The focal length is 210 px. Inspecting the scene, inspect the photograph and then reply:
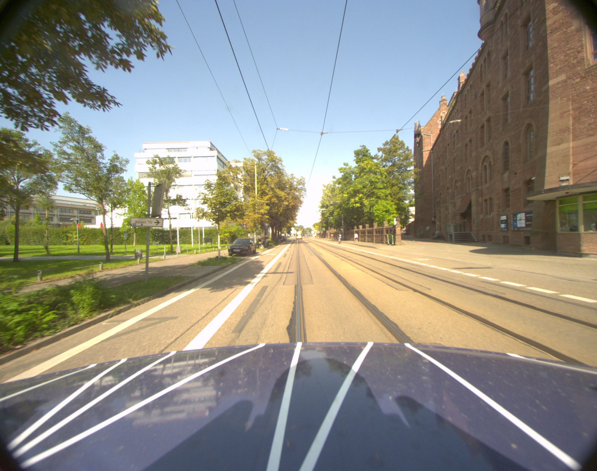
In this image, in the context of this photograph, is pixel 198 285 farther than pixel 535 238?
No

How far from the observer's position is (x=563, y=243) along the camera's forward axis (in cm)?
1001

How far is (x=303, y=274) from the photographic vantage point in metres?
8.86

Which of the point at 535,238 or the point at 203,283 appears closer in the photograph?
the point at 203,283

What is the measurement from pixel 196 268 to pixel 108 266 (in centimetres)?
476

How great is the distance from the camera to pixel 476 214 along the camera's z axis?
2302cm

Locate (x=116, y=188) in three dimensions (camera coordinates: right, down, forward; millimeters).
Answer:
(-17307, -4701, 19822)

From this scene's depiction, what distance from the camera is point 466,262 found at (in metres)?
11.1

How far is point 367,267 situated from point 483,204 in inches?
813

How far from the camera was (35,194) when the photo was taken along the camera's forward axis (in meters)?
13.9

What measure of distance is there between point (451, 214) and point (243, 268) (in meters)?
34.6

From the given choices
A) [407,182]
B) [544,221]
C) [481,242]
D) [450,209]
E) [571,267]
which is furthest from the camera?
[407,182]

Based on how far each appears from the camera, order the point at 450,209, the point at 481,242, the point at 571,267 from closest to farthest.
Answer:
the point at 571,267
the point at 481,242
the point at 450,209

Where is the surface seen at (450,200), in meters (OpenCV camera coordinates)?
(23.67, -5.82, 32.81)

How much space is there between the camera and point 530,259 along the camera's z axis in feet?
35.2

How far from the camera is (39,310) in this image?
419cm

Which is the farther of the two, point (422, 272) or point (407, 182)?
point (407, 182)

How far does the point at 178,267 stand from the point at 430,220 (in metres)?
50.2

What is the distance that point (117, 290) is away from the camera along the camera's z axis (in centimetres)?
690

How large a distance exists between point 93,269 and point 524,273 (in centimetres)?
1940

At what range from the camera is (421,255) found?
1502 cm

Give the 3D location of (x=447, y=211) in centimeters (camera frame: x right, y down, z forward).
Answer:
(2538, -458, 3607)

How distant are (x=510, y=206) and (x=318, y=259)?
629 inches
